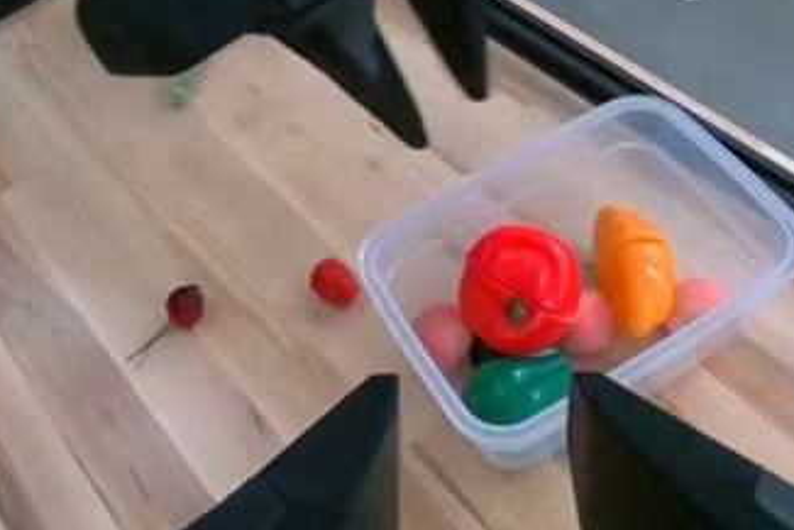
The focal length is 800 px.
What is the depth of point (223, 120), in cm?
53.8
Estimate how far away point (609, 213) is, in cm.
41.2
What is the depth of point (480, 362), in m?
0.383
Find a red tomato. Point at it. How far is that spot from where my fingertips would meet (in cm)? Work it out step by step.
Where the fingertips would meet: pixel (496, 405), depth ≈ 10.9 cm
Red tomato: pixel (519, 291), depth ≈ 35.4 cm
Ahead = object depth - fingertip depth = 35.4 - 10.9 = 24.5 cm
Right of the fingertips ≈ 3.4 cm
Down from the fingertips ≈ -0.9 cm
Total distance = √(ahead² + right² + down²) = √(24.5² + 3.4² + (-0.9)²) = 24.8 cm
